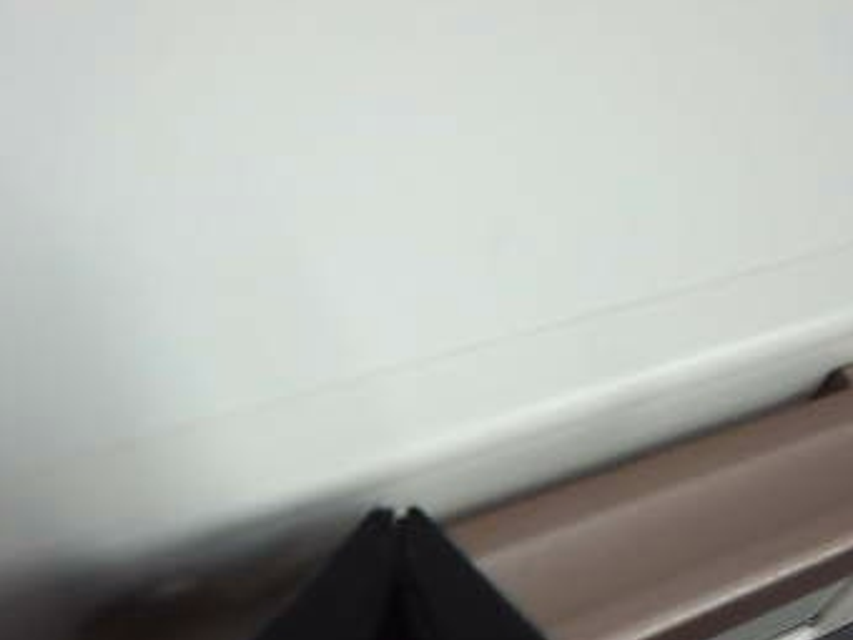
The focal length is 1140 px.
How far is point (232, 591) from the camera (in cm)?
13.5
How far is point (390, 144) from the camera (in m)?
0.17
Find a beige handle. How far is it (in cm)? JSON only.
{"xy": [635, 560], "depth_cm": 15.0}
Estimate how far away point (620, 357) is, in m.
0.15
